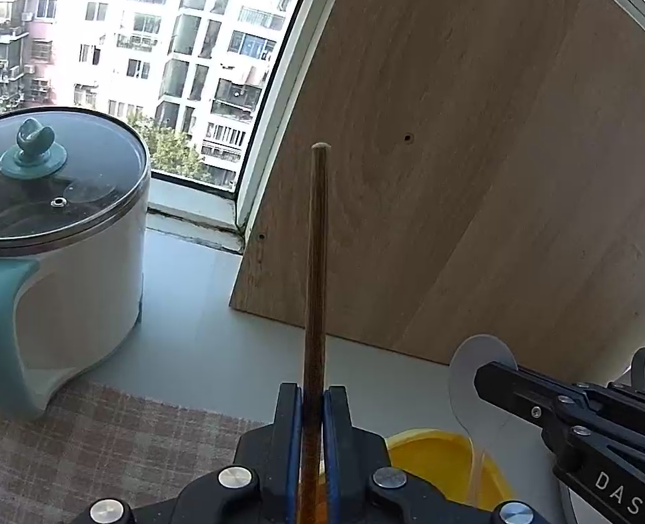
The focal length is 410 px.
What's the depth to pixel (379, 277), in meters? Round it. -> about 0.37 m
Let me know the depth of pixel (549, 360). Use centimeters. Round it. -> about 45 cm
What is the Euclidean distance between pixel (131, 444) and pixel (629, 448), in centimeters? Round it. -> about 30 cm
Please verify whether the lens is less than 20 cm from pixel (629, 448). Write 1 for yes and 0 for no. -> 1
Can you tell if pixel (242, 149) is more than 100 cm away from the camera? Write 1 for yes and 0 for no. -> 0
